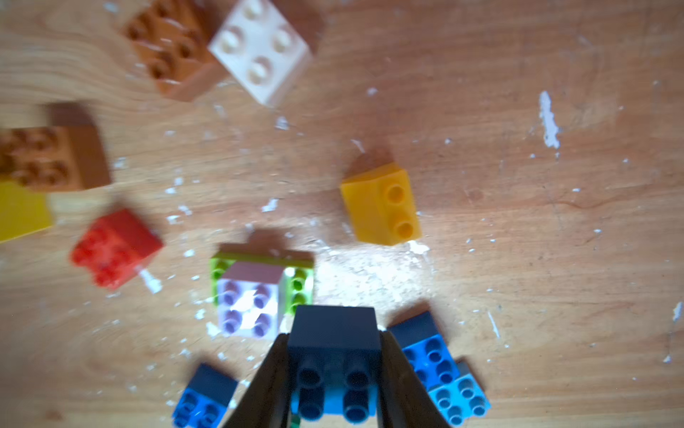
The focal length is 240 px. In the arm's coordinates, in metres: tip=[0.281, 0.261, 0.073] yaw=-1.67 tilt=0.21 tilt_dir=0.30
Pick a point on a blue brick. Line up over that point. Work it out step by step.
Blue brick: pixel (332, 329)
Spot straight below the gripper: (336, 345)
Offset right in the image ≈ -0.001 m
Offset up in the image ≈ 0.017 m
Image right, in the arm's axes = (cos(yaw), sin(yaw)) = (cos(-1.67), sin(-1.67)) = (-0.099, -0.995)
Image up, in the arm's axes = (-sin(yaw), cos(yaw)) = (0.995, -0.099)
Move = offset right · image right + offset up · image up = -0.001 · (-0.099, -0.995) + 0.017 · (0.995, -0.099) = (0.017, -0.001) m
Goal = tip + move = (0.281, 0.261) + (0.017, -0.001) = (0.298, 0.260) m
Distance to move = √(0.017² + (-0.001)²) = 0.017 m
Lined up to begin with (within 0.02 m)? 0.017 < 0.02, so yes
